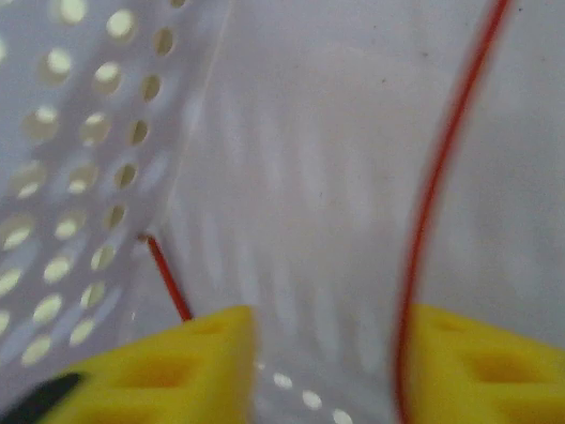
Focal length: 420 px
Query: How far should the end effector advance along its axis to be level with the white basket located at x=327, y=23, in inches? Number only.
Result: 2.5
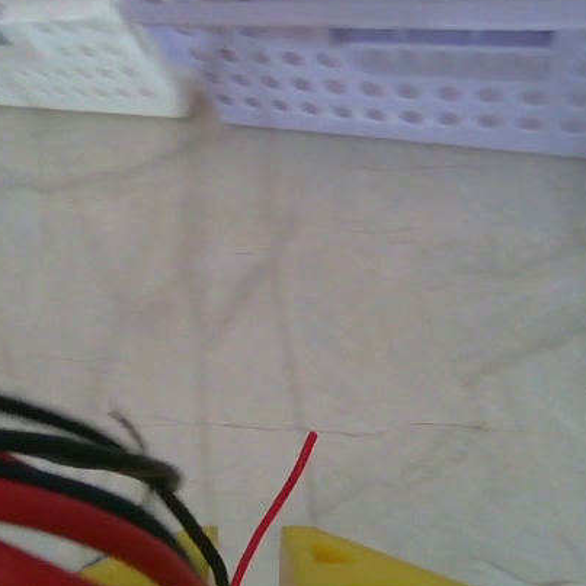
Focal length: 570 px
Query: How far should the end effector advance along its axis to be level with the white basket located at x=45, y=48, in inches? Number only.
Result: 9.1
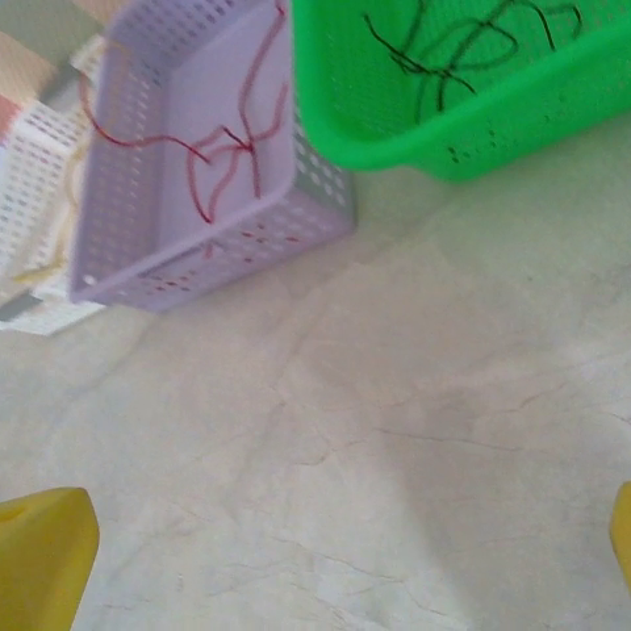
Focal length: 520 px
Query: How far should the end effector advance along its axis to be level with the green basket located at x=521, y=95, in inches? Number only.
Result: 6.8
